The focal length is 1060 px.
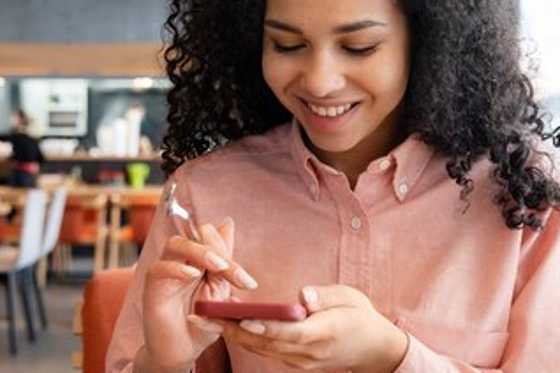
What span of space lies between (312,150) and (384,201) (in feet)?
0.43

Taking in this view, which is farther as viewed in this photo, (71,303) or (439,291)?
(71,303)

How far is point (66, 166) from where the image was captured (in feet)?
38.3

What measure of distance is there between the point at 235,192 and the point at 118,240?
26.4 feet

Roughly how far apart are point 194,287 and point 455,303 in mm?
383

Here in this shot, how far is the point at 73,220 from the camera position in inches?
367

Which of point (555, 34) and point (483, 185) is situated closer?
point (483, 185)

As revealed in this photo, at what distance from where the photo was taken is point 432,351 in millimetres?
1256

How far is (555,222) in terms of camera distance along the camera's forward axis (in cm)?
136

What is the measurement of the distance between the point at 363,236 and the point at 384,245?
0.03 meters

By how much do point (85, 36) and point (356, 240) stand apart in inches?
479

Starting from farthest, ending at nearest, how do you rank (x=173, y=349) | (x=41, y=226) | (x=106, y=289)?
(x=41, y=226) > (x=106, y=289) > (x=173, y=349)

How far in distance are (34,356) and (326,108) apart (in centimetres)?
524

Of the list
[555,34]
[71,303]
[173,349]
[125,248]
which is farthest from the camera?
[125,248]

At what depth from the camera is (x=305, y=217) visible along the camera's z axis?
4.66ft

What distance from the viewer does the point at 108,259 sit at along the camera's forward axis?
35.8 feet

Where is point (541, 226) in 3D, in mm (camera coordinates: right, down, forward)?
(338, 51, 1353)

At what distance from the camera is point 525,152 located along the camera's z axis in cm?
141

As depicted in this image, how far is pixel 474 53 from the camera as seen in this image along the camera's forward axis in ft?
4.86

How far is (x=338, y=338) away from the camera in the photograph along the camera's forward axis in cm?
107

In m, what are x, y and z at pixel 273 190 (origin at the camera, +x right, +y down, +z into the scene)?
(-0.01, 0.01, 1.45)

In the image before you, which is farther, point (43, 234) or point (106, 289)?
point (43, 234)

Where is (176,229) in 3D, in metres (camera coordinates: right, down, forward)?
(-0.14, 0.06, 1.41)
